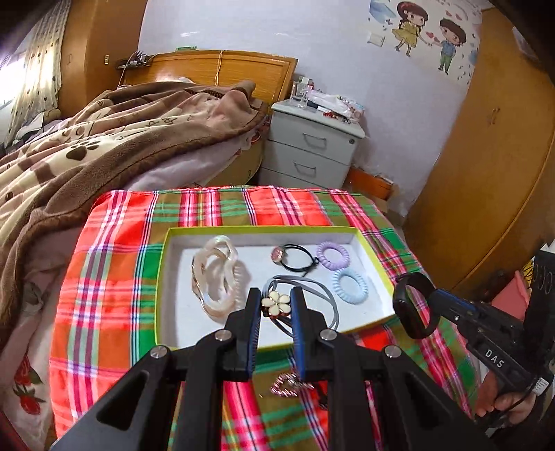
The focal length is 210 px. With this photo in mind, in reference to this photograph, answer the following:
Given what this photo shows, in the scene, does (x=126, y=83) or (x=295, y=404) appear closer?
(x=295, y=404)

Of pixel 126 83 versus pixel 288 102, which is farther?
pixel 126 83

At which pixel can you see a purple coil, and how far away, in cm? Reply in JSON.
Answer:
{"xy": [333, 256], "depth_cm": 31.1}

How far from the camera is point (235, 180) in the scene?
807 millimetres

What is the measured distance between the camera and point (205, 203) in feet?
1.086

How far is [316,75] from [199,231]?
1.265 meters

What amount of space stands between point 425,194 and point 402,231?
325mm

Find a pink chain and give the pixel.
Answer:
(290, 385)

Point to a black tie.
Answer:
(295,257)

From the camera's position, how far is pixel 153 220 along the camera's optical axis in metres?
0.280

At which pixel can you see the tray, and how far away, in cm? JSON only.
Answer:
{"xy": [161, 278], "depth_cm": 20.1}

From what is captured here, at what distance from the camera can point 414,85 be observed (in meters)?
0.812

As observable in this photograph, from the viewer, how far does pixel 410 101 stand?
2.911 ft

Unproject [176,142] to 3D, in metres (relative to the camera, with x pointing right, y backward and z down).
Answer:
(-0.261, -0.482, -0.254)

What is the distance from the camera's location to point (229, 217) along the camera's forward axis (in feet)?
1.029

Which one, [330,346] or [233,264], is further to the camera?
[233,264]

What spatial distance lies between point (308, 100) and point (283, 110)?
0.764ft

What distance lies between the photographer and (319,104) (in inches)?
34.31

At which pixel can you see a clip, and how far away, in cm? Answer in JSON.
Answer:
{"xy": [215, 278], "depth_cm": 23.6}

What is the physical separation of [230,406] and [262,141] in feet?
3.110

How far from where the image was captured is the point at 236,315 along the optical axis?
95 millimetres

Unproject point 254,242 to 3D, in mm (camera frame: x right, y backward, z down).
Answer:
(-27, -290, 5)

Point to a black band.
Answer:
(415, 305)
